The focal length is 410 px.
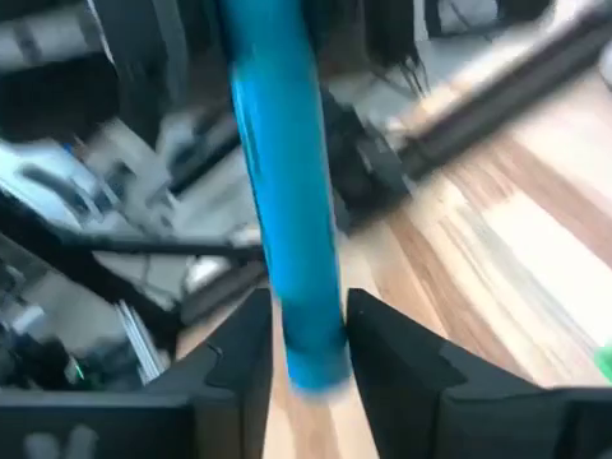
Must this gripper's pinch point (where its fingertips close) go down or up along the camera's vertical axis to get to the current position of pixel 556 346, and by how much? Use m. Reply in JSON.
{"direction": "down", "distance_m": 0.068}

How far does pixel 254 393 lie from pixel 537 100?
0.541m

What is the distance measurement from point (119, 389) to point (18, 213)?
34.6 centimetres

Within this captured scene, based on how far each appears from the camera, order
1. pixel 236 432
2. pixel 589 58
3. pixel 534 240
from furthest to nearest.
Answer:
pixel 589 58 > pixel 534 240 > pixel 236 432

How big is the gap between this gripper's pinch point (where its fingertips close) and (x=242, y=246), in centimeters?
45.8

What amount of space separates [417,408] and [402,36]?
9.8 centimetres

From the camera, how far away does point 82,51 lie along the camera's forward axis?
12.1 cm

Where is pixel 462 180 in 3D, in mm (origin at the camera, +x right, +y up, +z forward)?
(178, 56, 491)

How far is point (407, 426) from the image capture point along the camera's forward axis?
0.070 meters

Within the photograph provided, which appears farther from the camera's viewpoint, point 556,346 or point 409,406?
point 556,346

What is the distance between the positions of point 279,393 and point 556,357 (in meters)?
0.262

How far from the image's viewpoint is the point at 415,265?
45.1 centimetres

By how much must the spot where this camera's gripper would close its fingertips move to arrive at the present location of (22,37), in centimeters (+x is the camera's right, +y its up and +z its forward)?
(-8.6, 7.6, 0.6)

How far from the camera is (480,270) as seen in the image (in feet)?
1.315

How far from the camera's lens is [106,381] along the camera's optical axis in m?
0.664

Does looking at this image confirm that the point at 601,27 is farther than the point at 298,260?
Yes

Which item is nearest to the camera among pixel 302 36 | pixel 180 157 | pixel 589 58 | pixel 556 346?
pixel 302 36

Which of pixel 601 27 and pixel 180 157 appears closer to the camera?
pixel 601 27

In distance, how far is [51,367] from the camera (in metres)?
0.651

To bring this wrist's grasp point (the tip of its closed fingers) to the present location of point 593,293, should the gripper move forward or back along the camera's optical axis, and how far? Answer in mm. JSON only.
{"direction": "forward", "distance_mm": 221}

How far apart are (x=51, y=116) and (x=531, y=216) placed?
0.407m

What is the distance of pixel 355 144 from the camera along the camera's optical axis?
1.710 ft

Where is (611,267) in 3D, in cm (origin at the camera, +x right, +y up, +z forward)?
(23.4, -2.9, 33.6)

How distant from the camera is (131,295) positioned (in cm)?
57.5

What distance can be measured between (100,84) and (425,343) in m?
0.121

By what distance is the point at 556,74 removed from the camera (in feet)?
1.609

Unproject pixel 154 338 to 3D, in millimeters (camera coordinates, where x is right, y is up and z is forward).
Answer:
(-228, -164, 601)
